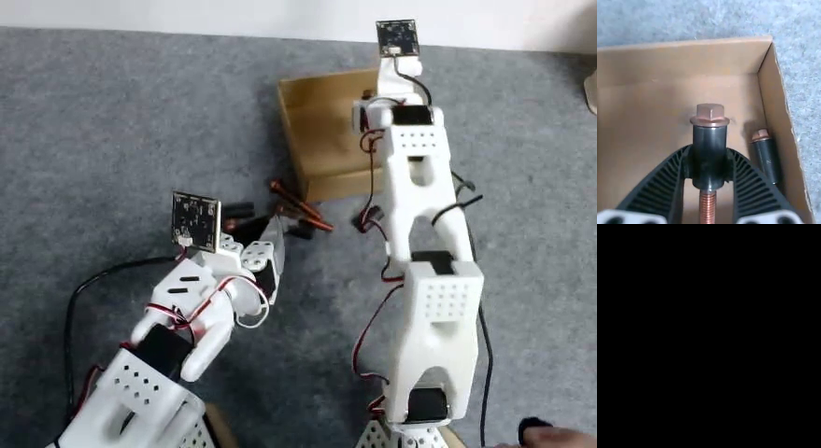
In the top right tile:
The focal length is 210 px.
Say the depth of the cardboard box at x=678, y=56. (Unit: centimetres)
Maybe 17.0 centimetres.
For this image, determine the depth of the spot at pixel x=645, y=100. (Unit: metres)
About 0.201 metres.
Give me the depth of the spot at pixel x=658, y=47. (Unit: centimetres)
The spot at pixel x=658, y=47 sits about 15.8 centimetres away.
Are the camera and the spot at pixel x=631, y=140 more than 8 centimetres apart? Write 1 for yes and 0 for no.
1
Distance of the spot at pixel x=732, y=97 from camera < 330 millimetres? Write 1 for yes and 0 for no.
1
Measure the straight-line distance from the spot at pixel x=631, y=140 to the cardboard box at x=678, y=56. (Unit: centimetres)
Roughly 8.6 centimetres in a straight line.
